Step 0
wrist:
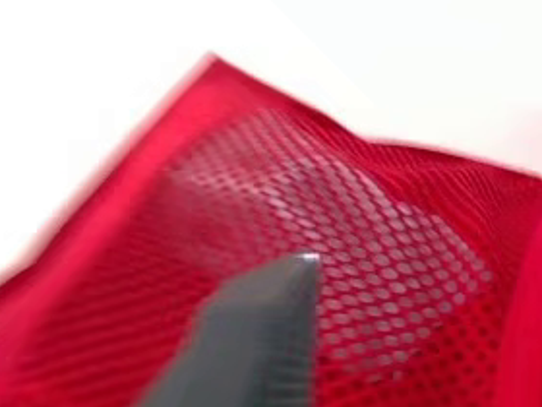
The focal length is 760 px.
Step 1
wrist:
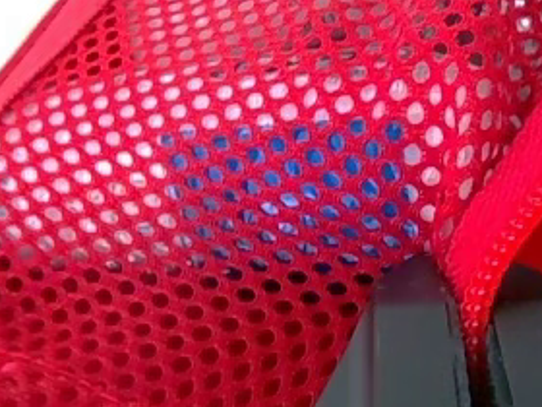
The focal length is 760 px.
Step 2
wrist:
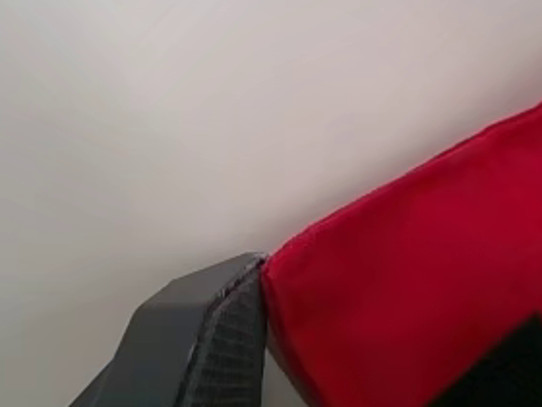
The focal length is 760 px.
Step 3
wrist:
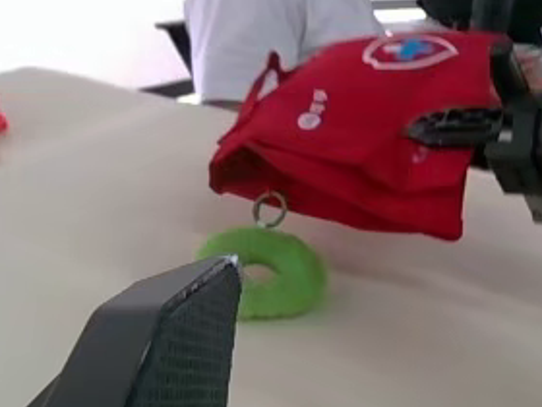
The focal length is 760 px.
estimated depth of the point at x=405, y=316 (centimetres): 42.3
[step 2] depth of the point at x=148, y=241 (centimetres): 10.1
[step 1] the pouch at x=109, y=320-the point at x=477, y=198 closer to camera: point at x=477, y=198
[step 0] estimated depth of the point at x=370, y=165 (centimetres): 22.1
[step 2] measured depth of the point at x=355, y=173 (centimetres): 11.3
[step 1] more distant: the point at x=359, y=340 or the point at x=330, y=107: point at x=330, y=107
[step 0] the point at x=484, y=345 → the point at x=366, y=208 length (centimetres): 5.3
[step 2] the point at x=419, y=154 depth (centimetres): 11.9
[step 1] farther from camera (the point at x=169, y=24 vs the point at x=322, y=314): point at x=169, y=24
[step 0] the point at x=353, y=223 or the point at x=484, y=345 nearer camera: point at x=484, y=345
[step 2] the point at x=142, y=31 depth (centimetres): 11.6
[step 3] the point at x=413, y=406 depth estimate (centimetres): 34.7
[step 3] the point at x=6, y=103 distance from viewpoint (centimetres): 76.3
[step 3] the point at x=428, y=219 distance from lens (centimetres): 42.2
